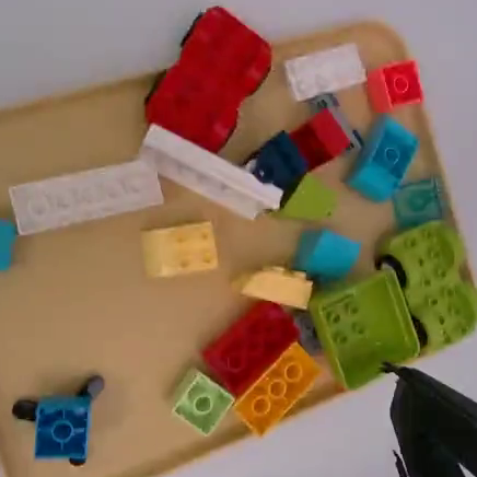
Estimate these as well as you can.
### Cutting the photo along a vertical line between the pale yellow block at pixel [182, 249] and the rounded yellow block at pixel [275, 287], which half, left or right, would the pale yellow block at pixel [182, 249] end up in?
left

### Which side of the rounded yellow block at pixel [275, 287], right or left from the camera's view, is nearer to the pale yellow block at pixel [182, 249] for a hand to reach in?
left

